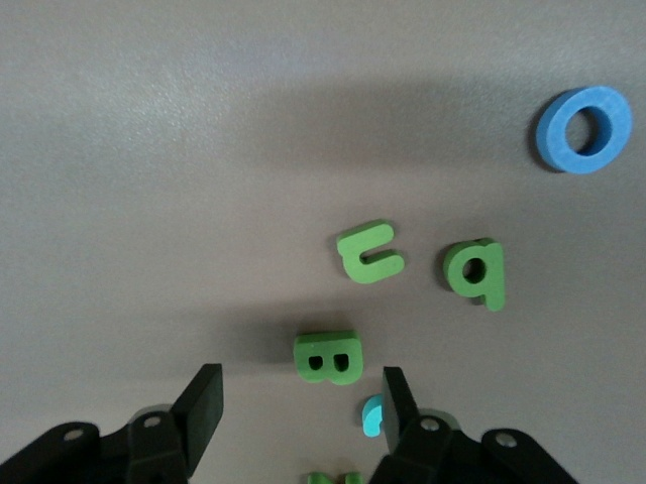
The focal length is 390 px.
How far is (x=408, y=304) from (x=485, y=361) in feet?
0.167

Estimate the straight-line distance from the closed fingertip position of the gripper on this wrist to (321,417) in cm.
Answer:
4.4

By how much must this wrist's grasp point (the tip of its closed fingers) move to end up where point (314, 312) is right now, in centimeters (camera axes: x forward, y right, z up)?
(1.6, 0.5, 3.2)

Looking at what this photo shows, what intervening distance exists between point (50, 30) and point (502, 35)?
0.551 ft

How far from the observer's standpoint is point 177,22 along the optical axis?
0.143 m

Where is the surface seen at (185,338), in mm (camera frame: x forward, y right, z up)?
(183, -66, -43)

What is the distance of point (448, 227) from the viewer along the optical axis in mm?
169

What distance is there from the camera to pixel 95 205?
163 millimetres

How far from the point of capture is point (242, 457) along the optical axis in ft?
0.677

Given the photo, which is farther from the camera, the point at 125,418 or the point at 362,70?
the point at 125,418

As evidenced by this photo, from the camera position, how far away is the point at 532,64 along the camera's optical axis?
0.150 metres

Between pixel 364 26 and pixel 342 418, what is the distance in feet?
0.588

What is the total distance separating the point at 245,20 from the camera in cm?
14.3

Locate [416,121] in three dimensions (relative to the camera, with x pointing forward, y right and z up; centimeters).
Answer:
(15.6, 3.6, 5.0)

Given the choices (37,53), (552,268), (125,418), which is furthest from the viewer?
(125,418)

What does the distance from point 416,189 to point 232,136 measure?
78 mm

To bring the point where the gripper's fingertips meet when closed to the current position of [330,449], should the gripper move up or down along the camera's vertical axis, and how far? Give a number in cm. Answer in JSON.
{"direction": "down", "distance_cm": 4.5}

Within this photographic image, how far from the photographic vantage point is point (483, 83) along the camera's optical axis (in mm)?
151

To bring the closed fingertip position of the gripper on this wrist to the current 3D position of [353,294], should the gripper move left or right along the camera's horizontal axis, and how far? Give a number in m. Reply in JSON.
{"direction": "right", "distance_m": 0.023}

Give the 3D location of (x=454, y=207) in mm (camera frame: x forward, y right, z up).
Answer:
(167, 55, 17)

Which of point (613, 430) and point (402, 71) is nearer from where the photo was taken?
point (402, 71)

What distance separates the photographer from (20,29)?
0.143m

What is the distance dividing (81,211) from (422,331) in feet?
0.526

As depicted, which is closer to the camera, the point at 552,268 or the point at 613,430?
the point at 552,268

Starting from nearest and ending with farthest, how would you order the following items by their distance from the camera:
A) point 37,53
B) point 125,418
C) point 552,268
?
1. point 37,53
2. point 552,268
3. point 125,418

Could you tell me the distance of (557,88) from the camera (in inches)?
6.00
